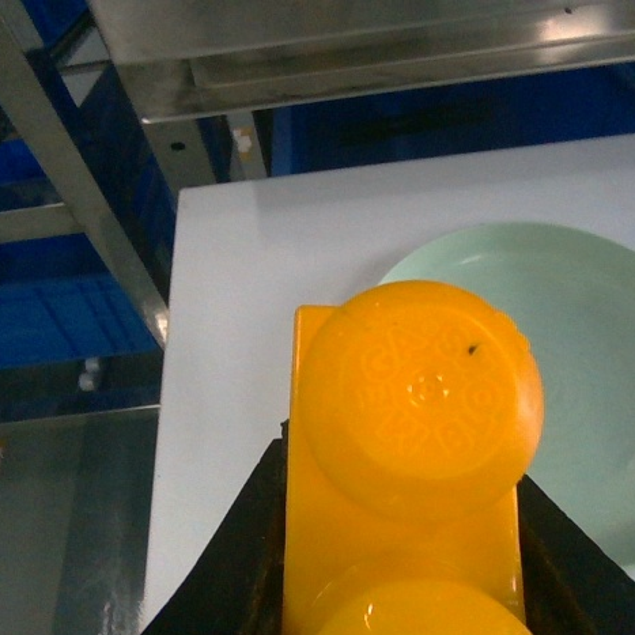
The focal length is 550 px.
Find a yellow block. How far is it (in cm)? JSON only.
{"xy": [418, 395], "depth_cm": 6.3}
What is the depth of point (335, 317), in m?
0.072
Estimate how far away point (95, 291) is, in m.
0.801
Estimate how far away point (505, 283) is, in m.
0.309
